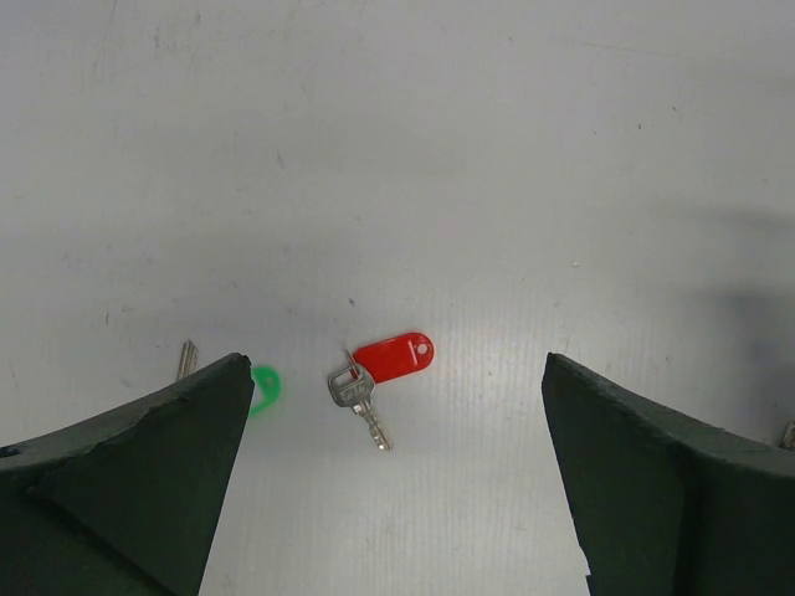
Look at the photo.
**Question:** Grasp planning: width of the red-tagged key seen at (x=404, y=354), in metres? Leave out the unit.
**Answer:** 0.021

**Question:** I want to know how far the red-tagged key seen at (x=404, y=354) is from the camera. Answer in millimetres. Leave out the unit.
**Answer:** 275

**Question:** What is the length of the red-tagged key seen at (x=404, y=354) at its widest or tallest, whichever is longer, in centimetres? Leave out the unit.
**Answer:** 4.0

